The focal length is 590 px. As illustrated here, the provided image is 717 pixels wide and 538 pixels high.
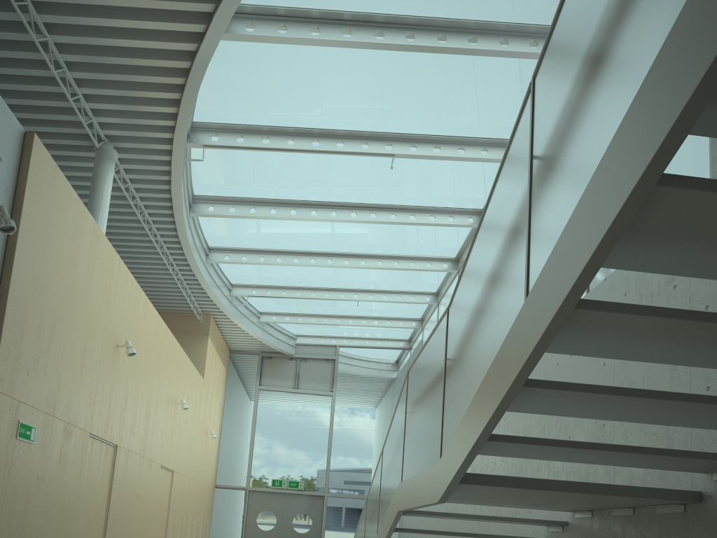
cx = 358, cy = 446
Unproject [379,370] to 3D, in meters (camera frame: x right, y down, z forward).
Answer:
(0.56, -2.01, 15.73)

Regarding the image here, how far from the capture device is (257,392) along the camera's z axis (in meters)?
15.3

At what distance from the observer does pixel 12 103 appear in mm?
5974

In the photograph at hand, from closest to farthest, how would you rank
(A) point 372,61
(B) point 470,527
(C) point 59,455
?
(C) point 59,455 < (A) point 372,61 < (B) point 470,527

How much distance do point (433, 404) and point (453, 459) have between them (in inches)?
34.2

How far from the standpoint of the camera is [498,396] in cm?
253

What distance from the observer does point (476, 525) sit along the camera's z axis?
27.0ft

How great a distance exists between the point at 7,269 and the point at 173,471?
6119 millimetres

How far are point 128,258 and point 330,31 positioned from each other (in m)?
5.55

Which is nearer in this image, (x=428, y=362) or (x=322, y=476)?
(x=428, y=362)

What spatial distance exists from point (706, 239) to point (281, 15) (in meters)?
5.26

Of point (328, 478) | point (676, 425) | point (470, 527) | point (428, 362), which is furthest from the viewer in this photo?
point (328, 478)

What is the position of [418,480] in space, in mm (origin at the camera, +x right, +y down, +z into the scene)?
(428, 241, 4253)

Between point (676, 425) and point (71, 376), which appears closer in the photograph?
point (676, 425)

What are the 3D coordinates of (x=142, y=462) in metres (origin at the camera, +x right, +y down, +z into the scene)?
(-3.03, 0.22, 8.35)

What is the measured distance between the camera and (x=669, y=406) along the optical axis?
2650 millimetres

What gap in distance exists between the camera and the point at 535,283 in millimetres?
2194

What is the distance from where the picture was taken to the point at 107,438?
6855 mm

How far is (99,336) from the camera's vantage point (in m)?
6.34

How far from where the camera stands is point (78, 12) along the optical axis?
492 cm

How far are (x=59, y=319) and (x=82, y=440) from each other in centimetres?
134

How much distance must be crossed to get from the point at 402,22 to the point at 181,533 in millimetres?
8861
